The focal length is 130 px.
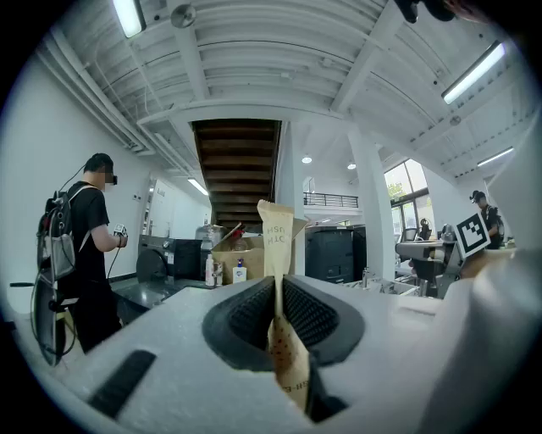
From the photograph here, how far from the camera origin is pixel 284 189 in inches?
71.49

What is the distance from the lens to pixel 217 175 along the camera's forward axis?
2.12m

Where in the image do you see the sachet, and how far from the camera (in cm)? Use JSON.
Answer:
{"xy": [277, 247], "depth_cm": 11.5}

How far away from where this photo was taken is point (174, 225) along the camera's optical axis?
2.84 m

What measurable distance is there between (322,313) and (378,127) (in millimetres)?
2437

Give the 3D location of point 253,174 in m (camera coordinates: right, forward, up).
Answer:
(-0.367, 2.193, 0.739)

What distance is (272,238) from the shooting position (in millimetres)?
118

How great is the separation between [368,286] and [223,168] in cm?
253.3

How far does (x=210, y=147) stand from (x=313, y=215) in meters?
5.15

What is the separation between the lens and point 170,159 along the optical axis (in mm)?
2064

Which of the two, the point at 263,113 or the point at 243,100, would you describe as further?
the point at 263,113

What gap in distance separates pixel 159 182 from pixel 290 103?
296.5 centimetres

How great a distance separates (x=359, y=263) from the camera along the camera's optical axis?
134.2 centimetres

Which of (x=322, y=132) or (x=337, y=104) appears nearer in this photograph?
(x=337, y=104)

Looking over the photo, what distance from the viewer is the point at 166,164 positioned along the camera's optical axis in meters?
2.26

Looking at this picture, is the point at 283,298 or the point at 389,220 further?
the point at 389,220

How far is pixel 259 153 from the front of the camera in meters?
1.95

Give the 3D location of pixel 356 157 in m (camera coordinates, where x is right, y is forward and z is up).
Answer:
(1.060, 1.393, 0.752)
